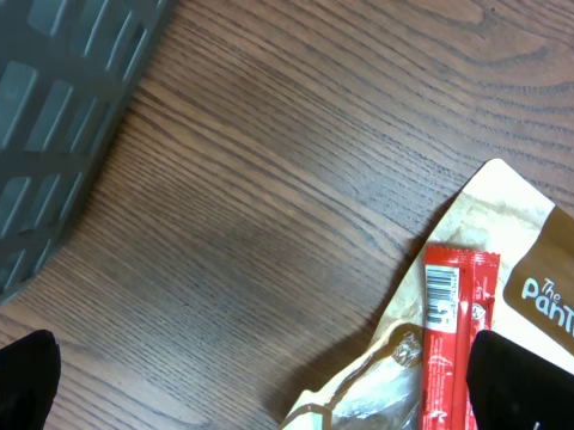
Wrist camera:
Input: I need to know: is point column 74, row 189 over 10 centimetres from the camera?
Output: yep
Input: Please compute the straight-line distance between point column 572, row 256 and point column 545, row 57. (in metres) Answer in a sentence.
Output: A string stretched from point column 572, row 256 to point column 545, row 57 would measure 0.108 metres.
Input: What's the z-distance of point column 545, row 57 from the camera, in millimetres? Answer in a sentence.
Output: The camera sees point column 545, row 57 at a depth of 219 millimetres.
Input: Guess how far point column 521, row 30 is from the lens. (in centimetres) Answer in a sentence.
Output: The depth of point column 521, row 30 is 21.8 centimetres.
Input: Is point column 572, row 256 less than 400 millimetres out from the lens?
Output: yep
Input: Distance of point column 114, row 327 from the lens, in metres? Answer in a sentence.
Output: Point column 114, row 327 sits 0.233 metres from the camera.
